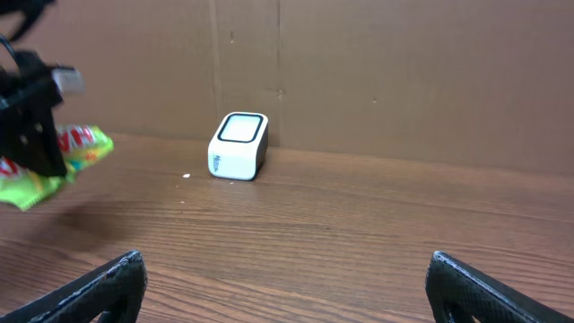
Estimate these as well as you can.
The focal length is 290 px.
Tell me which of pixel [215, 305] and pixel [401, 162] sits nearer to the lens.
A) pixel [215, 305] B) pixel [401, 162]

A) pixel [215, 305]

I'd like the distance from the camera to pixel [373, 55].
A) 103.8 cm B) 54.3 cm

B) 54.3 cm

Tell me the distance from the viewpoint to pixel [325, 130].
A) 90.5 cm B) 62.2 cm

B) 62.2 cm

